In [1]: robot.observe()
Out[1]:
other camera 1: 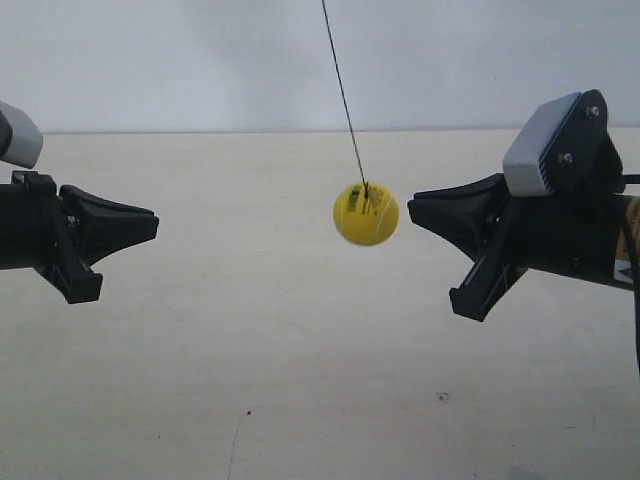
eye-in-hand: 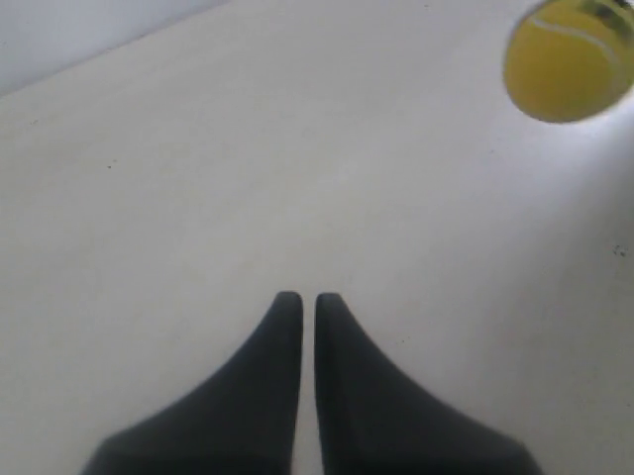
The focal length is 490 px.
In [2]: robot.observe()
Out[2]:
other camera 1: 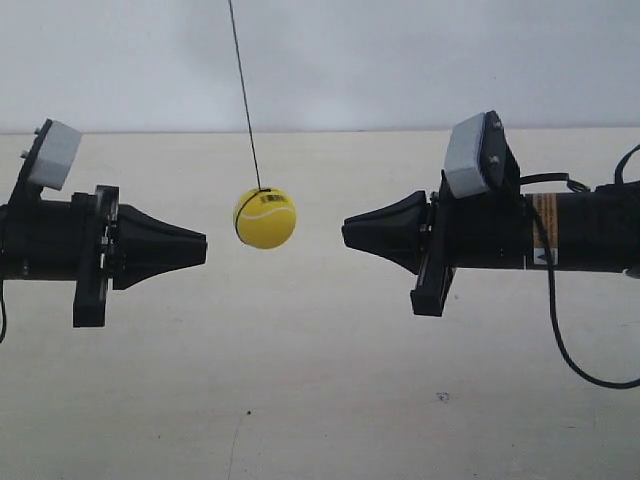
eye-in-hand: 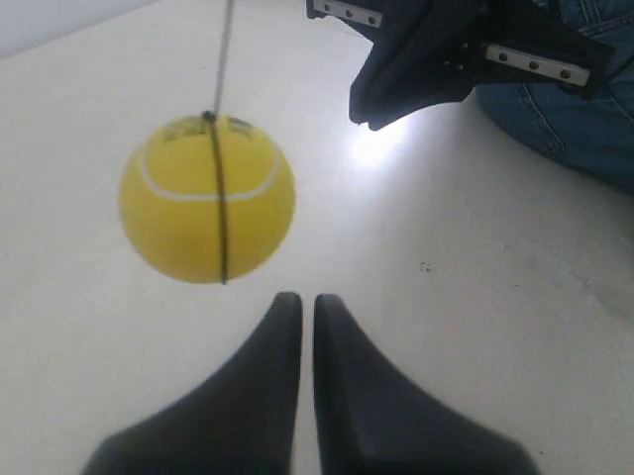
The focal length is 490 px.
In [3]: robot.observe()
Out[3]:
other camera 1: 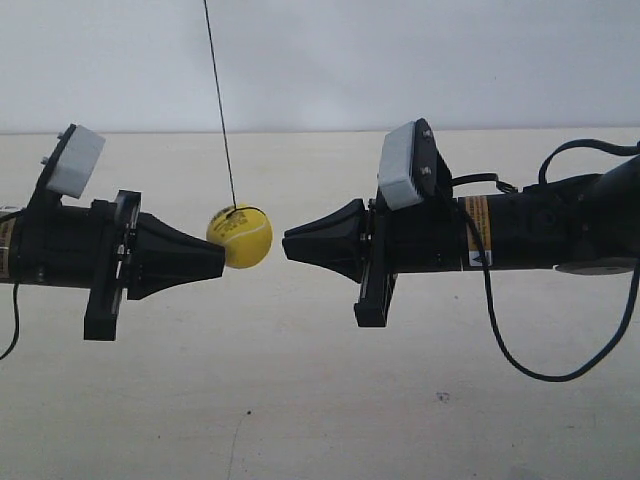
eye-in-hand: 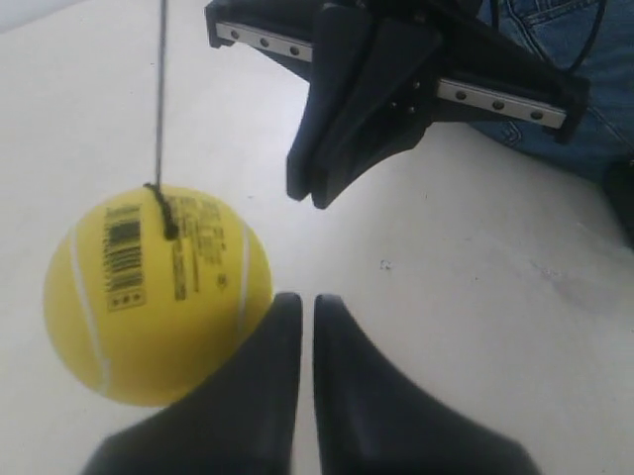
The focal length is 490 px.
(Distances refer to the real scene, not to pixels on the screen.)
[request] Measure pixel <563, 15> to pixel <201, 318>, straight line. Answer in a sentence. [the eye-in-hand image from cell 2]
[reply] It's about 450 mm.
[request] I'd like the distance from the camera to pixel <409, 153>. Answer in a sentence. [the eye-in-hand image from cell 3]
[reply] Its depth is about 493 mm.
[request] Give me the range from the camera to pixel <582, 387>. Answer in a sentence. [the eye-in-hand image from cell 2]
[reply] The depth is 303 mm.
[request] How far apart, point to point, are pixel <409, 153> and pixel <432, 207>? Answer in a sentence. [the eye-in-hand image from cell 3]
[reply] It comes to 87 mm.
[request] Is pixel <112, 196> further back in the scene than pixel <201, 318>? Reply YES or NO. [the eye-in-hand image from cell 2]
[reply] YES.
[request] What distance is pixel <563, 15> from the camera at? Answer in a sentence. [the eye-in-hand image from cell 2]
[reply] I'd estimate 488 mm.
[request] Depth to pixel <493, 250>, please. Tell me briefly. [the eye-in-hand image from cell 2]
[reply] Depth: 395 mm.
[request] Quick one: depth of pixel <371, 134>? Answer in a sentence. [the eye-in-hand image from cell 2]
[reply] The camera is 524 mm from pixel <371, 134>.
